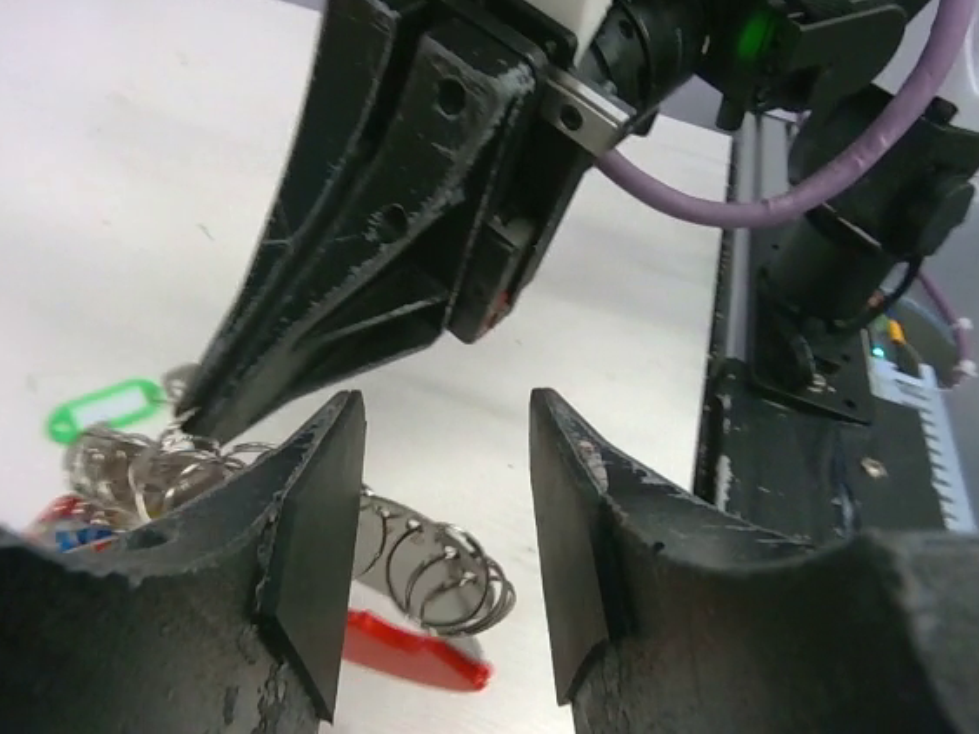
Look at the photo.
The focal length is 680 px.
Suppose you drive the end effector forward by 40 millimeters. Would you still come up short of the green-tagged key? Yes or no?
yes

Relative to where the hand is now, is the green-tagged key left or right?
left

